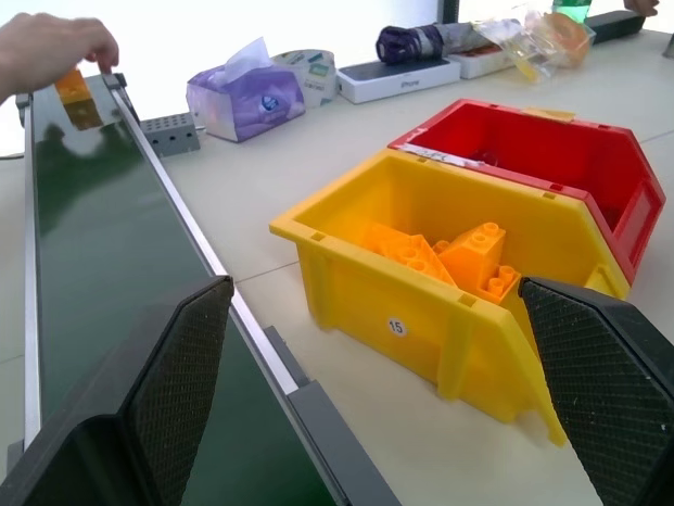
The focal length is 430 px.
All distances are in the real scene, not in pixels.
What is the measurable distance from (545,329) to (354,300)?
6.12 inches

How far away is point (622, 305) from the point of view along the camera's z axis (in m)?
0.08

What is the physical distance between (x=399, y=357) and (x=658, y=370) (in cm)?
19.4

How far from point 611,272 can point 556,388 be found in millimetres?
185

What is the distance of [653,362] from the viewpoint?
63 mm

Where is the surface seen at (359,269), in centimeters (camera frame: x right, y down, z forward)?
(1.1, 0.8, 21.6)

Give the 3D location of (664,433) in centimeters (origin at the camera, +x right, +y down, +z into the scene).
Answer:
(4.7, 2.6, 6.1)

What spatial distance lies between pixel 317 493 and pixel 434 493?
86mm

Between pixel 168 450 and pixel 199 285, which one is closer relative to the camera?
pixel 168 450

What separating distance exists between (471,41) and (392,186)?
1.642ft

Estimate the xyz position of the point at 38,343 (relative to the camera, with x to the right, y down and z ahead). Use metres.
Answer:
(-0.133, 0.041, 0.189)

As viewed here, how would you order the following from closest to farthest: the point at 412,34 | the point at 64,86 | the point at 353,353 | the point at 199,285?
the point at 199,285 < the point at 353,353 < the point at 64,86 < the point at 412,34

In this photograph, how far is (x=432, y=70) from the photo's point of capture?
63.7 centimetres

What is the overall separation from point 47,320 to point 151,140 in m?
0.35

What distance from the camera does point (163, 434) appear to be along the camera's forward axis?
6.6 centimetres

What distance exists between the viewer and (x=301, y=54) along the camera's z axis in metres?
0.61

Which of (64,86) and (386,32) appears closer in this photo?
(64,86)

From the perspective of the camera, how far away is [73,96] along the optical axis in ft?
1.56

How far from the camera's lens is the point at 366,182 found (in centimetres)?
28.9

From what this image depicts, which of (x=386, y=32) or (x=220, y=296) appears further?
(x=386, y=32)

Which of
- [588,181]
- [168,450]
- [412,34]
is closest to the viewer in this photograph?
[168,450]

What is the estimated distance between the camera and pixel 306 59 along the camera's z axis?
60.1 cm

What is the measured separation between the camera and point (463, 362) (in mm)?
205
